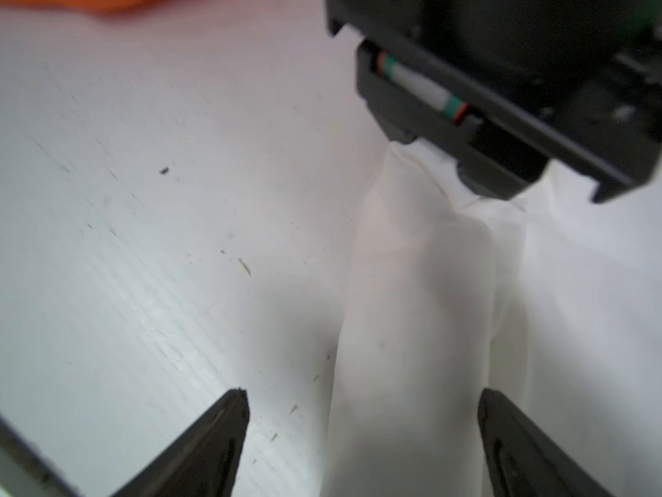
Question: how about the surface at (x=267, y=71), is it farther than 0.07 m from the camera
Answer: Yep.

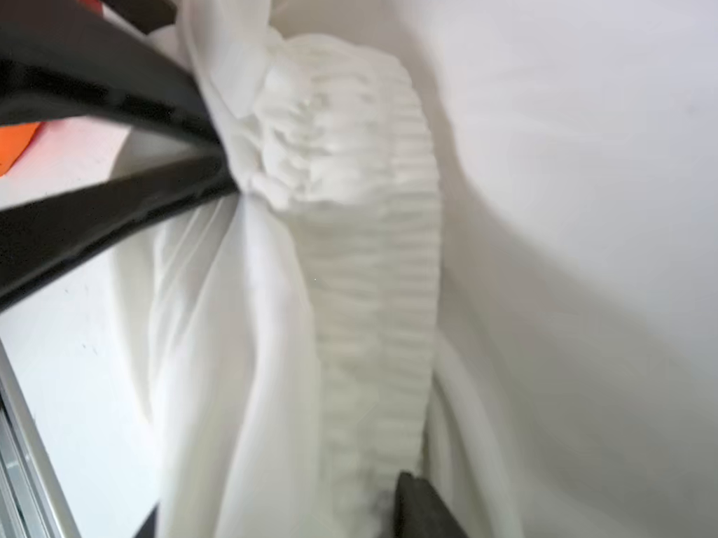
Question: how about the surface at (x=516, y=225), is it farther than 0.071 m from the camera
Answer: Yep.

